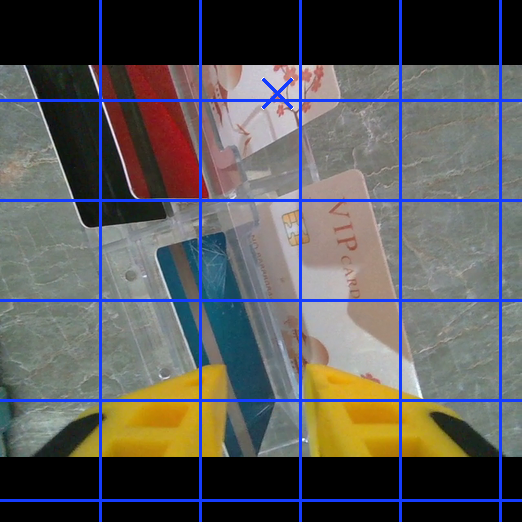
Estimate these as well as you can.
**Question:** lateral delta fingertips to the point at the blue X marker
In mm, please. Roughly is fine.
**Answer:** 3 mm to the right

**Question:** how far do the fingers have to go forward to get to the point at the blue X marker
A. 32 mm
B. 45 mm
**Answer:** A

